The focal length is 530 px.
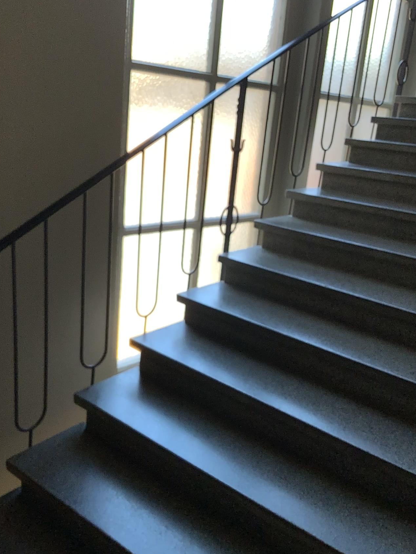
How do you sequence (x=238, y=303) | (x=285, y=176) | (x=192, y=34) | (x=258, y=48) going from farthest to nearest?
(x=285, y=176), (x=258, y=48), (x=192, y=34), (x=238, y=303)

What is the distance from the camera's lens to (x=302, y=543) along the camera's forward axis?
166 centimetres

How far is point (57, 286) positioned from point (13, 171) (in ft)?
1.86

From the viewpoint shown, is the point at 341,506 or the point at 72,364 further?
the point at 72,364

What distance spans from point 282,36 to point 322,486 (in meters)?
2.81

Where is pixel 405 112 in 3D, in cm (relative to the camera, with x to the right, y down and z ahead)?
(137, -114, 367)

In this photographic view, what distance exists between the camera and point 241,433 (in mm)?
2067

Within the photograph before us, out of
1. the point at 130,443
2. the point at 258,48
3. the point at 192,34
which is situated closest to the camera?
the point at 130,443

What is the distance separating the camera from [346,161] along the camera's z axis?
352 centimetres

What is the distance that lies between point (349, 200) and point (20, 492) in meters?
2.26

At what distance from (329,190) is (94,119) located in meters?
1.67

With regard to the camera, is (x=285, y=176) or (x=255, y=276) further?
(x=285, y=176)

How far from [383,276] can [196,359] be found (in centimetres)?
101

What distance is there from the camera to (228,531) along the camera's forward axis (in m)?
1.78

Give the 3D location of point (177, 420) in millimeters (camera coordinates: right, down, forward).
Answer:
(-122, 574, 2111)

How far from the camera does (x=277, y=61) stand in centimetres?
287

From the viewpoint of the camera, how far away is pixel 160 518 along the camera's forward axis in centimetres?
180

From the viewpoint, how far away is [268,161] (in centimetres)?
376

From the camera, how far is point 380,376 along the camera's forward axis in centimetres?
205

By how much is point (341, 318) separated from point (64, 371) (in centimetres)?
135

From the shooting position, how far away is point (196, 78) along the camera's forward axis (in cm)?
306

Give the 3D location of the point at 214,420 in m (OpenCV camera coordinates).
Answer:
(0.02, 0.58, 2.13)

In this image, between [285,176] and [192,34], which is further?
[285,176]
